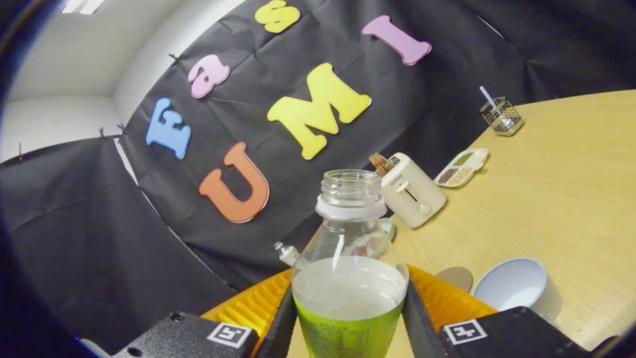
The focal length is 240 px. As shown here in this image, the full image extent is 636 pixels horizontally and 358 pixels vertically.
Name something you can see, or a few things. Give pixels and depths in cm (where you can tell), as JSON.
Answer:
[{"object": "divided dish", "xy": [462, 167]}, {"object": "table", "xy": [572, 198]}, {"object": "wire holder", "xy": [501, 116]}, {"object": "cup", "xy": [512, 282]}, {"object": "small round brown disc", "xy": [456, 278]}, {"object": "bottle", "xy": [348, 305], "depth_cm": 9.6}]

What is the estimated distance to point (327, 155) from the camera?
34.68 inches

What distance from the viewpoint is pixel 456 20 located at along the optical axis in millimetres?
656

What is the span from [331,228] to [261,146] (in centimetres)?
87.3

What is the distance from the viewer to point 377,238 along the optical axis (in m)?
0.111

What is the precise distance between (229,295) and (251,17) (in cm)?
151.5

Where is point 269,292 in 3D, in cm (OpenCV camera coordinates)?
(-2.8, 7.0, 11.3)

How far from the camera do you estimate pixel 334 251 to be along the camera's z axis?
0.357 feet

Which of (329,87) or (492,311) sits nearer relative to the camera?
(492,311)

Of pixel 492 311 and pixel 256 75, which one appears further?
pixel 256 75

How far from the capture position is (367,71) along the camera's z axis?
2.655 ft

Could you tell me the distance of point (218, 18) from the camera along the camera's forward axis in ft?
3.033

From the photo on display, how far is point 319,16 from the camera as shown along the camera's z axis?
83.3 centimetres

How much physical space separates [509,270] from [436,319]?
0.102m

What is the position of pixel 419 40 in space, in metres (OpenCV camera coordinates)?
(0.390, -0.649, 0.739)

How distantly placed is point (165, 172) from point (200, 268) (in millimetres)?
545

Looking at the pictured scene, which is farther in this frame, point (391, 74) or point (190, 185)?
point (190, 185)

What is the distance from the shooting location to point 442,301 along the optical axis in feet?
0.288
